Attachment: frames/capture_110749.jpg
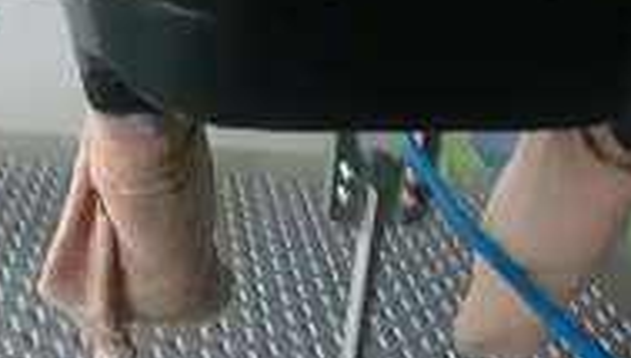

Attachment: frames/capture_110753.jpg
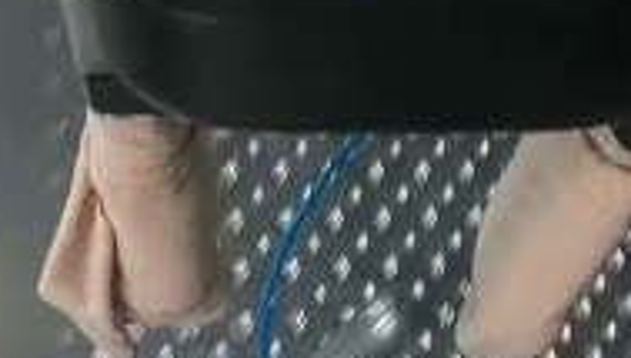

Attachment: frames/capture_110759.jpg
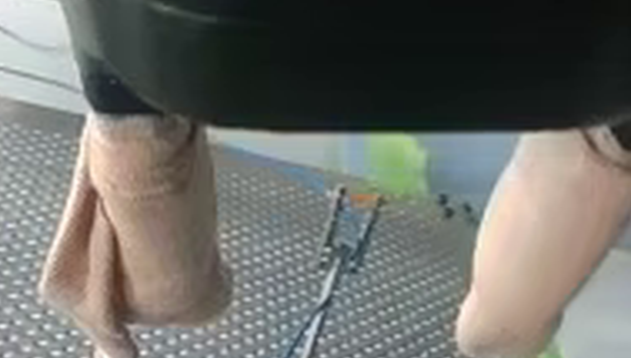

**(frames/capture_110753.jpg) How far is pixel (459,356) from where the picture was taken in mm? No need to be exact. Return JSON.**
{"result_mm": 388}

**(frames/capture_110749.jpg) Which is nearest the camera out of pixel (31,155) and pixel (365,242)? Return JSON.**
{"result": "pixel (365,242)"}

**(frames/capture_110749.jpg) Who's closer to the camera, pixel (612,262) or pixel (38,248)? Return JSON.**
{"result": "pixel (38,248)"}

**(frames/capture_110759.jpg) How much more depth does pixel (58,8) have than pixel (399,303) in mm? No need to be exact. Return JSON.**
{"result_mm": 562}

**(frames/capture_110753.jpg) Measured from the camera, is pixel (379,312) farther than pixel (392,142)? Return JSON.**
{"result": false}

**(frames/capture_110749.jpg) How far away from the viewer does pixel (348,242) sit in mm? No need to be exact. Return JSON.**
{"result_mm": 564}

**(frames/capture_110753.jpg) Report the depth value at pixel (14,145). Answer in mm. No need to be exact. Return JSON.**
{"result_mm": 375}

